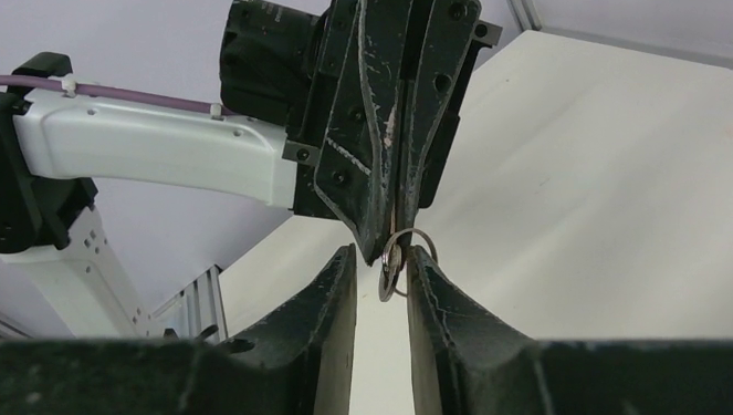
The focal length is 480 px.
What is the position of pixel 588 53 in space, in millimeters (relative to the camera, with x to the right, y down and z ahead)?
(333, -230, 695)

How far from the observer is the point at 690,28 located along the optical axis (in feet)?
1.889

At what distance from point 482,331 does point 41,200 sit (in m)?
0.371

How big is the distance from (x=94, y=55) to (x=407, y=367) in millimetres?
589

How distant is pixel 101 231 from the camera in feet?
1.405

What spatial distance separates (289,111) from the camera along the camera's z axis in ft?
1.009

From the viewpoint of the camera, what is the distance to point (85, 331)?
1.484ft

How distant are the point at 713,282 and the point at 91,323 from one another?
54.6 cm

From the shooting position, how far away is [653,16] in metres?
0.613

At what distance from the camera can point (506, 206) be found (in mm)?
575

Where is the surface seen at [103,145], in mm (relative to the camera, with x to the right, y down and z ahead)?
(-175, -41, 324)

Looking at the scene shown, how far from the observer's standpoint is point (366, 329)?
0.565m

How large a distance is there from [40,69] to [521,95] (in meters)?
0.601

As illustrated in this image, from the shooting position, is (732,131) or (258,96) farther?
(732,131)

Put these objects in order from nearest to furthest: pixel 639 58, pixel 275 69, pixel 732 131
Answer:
pixel 275 69 → pixel 732 131 → pixel 639 58

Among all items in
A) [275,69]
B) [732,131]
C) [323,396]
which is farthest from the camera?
[732,131]

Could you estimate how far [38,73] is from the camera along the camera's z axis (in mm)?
338

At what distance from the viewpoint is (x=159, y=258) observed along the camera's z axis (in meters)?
0.837

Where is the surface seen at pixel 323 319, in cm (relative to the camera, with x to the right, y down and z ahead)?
(-0.8, 2.0, 8.8)

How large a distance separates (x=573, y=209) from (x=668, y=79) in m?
0.224

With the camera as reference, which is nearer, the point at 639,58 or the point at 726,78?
the point at 726,78

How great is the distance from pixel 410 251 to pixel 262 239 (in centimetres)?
77.6
